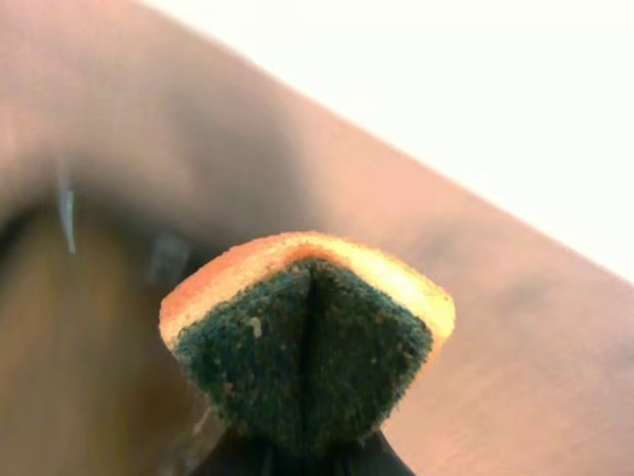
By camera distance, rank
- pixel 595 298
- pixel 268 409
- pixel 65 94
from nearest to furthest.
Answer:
pixel 268 409, pixel 65 94, pixel 595 298

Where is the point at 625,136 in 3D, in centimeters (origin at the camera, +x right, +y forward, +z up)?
(20.7, 29.2, 6.8)

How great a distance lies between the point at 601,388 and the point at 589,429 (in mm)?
40

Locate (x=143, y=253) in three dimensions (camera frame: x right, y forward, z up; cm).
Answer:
(-10.1, 24.5, -0.9)

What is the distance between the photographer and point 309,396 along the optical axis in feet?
0.227

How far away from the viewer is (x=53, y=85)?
26.2 centimetres

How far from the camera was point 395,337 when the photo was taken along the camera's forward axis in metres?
0.069

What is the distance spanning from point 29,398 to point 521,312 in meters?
0.337

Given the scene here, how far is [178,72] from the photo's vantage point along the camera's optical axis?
0.998ft

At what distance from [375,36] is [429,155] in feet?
0.373

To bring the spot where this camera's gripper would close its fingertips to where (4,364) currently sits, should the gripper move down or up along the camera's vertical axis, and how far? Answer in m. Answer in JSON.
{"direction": "down", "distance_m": 0.026}

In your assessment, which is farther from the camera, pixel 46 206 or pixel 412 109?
pixel 412 109

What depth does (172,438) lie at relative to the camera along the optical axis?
213 millimetres

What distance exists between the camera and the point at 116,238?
242 mm

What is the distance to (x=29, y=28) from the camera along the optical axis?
0.883ft

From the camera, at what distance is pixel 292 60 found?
328mm

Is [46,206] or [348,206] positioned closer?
[46,206]

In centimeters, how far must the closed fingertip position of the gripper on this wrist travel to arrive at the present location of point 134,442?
15.5

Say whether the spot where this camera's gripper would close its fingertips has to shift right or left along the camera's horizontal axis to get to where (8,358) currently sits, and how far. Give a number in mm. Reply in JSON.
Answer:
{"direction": "left", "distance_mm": 143}

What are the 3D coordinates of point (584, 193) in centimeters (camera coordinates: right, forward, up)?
(21.1, 34.3, 3.5)

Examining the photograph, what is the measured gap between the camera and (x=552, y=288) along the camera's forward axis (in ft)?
1.234

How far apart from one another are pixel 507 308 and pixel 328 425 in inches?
12.51

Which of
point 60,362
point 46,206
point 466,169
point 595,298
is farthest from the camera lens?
point 595,298

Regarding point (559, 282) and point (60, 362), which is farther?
point (559, 282)

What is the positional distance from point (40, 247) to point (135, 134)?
0.092m

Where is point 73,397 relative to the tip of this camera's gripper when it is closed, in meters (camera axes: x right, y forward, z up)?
(-0.114, 0.108, -0.044)

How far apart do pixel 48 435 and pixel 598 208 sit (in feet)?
1.320
